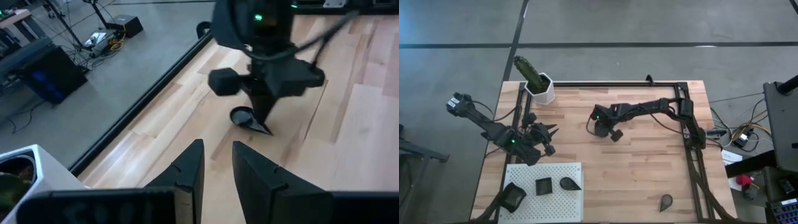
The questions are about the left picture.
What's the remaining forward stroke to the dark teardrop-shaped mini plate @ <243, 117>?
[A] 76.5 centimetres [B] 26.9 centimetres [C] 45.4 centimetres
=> [B] 26.9 centimetres
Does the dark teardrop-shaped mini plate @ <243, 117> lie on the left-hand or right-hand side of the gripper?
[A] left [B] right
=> [B] right
